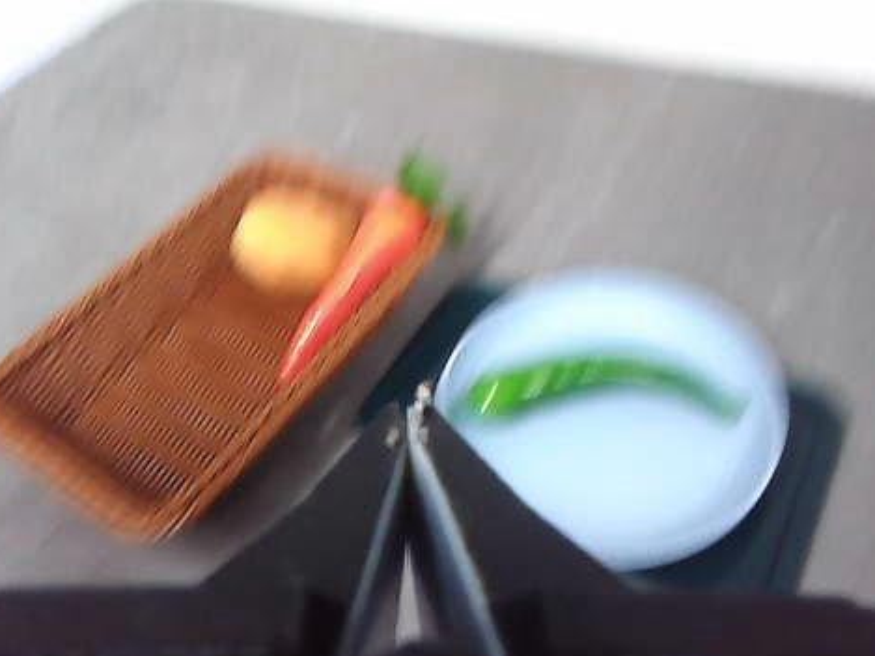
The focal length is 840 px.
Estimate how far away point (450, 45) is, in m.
0.852
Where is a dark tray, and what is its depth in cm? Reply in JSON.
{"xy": [760, 556], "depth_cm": 44.5}
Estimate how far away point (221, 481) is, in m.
0.459
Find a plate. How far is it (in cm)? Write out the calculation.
Position in the image: (631, 470)
Edge pixels: (516, 292), (741, 518)
Size in the image = sqrt((741 - 516)^2 + (518 - 292)^2) = 319 px
True size: about 19.5 cm
Distance = focal length * true size / size in the image = 840 * 19.5 / 319 = 51.3 cm
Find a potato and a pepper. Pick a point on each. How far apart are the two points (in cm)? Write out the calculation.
Potato: pixel (291, 237), depth: about 58.0 cm
Pepper: pixel (508, 392), depth: about 51.0 cm
Gap in the image plane: about 17.1 cm
Depth gap = 58.0 - 51.0 = 7.0 cm
Straight-line distance = sqrt(gap in the image plane^2 + depth gap^2) = sqrt(17.1^2 + 7.0^2) = 18.5 cm
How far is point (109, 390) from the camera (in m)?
0.581
